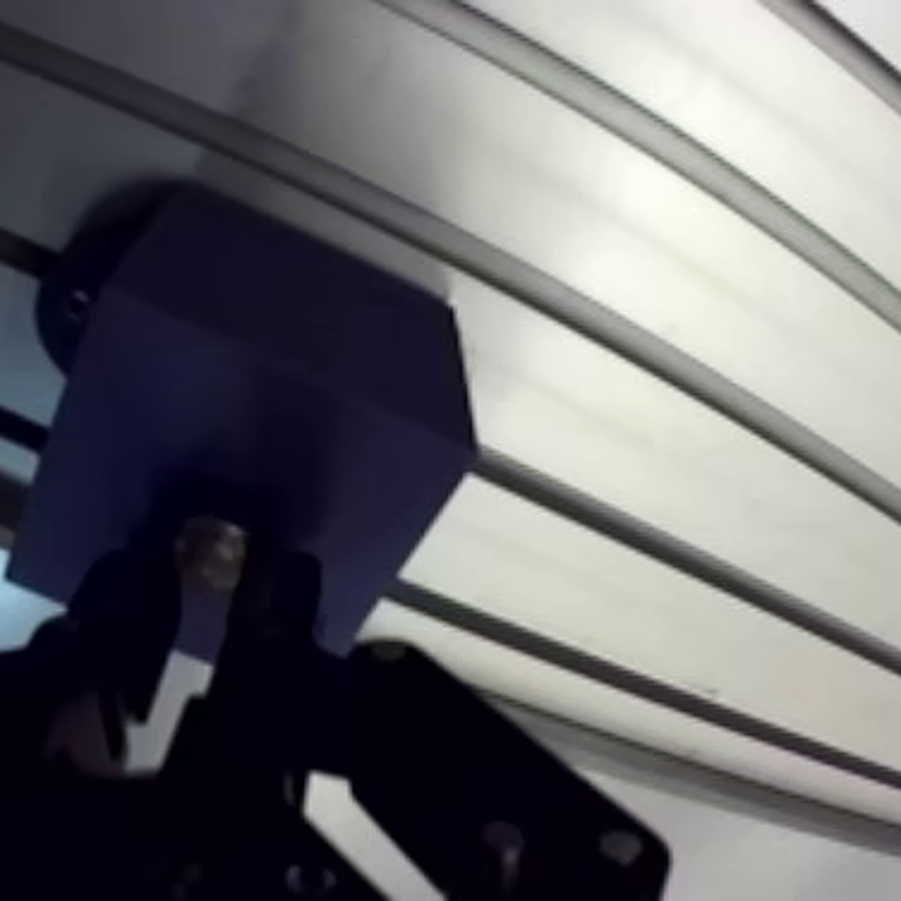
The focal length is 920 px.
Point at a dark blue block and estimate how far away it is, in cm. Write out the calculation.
Location: (264, 401)
Opposite edges: (73, 374), (441, 505)
Size in pixels = √((441 − 73)² + (505 − 374)²) = 391 px
Real size ≈ 7.4 cm
Depth = focal length × real size ÷ size in pixels = 920 × 7.4 ÷ 391 = 17.4 cm
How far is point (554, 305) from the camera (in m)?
0.238
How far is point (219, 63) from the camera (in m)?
0.198
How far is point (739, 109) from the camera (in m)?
0.204
